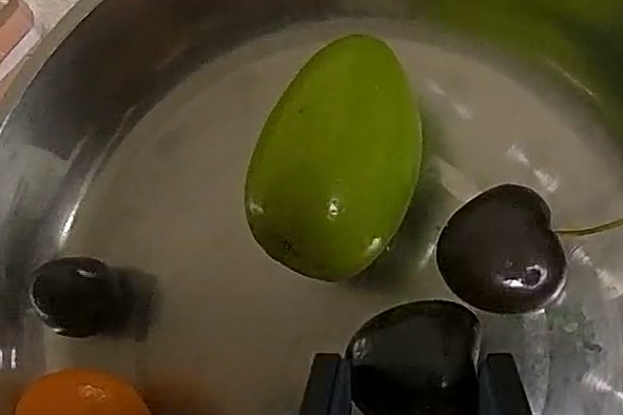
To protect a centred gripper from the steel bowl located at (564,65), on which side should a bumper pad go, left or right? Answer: right
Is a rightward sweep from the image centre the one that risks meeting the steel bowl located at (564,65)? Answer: yes
